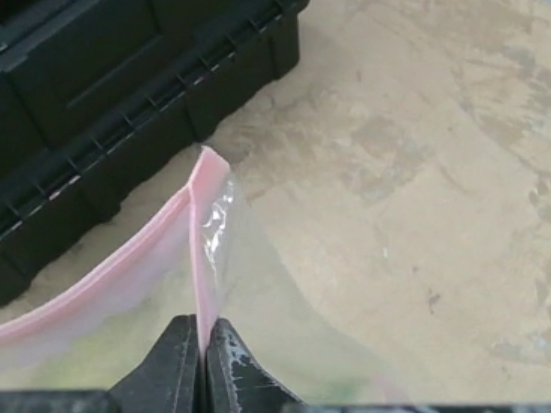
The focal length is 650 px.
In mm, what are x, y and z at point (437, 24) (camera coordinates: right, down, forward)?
(164, -186, 672)

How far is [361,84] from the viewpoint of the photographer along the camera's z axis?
0.643 metres

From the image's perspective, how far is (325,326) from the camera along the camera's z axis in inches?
20.46

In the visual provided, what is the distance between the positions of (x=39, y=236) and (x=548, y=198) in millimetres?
419

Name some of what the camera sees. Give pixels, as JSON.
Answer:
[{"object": "zipper", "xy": [128, 254]}]

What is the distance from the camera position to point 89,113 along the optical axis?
484mm

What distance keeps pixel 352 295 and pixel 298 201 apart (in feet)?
0.323

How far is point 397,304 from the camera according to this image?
52.4 centimetres

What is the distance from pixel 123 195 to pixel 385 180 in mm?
236

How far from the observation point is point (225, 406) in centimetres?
8.8

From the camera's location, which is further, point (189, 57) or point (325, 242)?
point (325, 242)

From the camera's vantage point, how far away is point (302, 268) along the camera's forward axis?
54.9cm

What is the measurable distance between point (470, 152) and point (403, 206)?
81mm

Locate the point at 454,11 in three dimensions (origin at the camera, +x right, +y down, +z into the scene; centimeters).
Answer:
(18.2, -20.1, 67.8)

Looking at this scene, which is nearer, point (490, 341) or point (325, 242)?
point (490, 341)

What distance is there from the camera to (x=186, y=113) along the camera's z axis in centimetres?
57.3

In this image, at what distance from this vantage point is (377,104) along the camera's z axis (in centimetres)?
62.7
